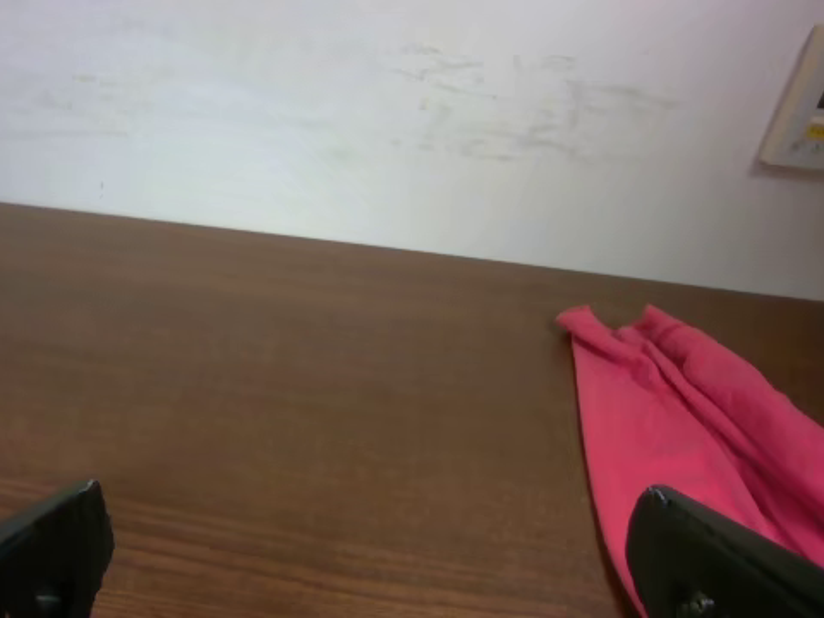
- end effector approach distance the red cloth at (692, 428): 23.4 centimeters
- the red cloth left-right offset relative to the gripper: right by 21.5 centimeters
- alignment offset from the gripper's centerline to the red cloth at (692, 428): right by 21.5 centimeters, down by 15.7 centimeters
